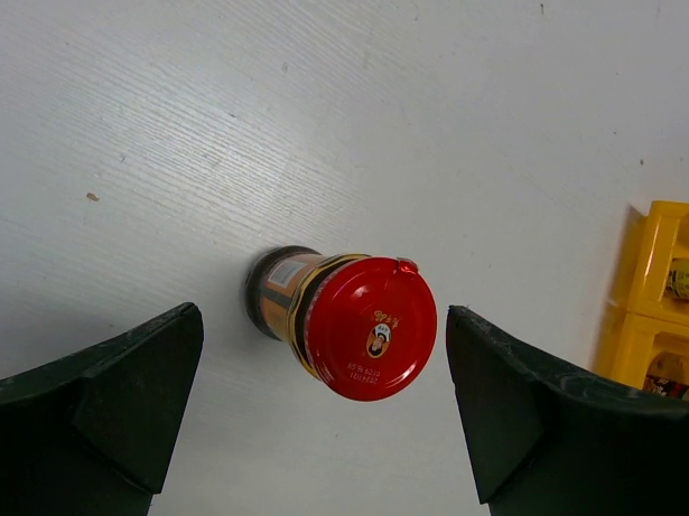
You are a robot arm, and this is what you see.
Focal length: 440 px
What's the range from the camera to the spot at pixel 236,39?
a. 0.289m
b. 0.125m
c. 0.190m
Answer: a
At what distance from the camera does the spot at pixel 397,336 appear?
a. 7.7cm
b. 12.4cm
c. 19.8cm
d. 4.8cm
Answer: c
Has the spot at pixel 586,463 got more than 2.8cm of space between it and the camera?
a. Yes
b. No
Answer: a
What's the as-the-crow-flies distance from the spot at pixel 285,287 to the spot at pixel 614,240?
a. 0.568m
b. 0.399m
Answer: b
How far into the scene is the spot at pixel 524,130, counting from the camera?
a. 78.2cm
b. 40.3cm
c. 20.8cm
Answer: b
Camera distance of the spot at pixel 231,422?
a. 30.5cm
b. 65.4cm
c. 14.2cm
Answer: a
